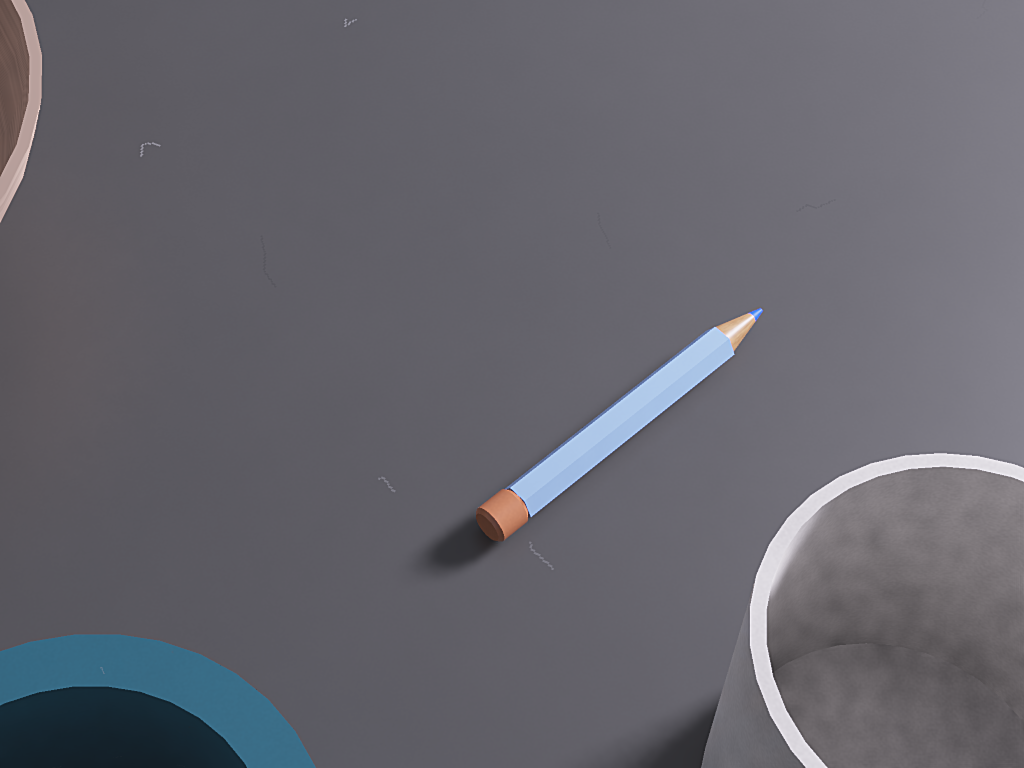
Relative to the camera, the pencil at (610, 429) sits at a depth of 42 cm.
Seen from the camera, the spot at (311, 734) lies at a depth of 38 cm.
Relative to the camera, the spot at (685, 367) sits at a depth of 43 cm.
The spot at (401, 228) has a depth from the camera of 47 cm.
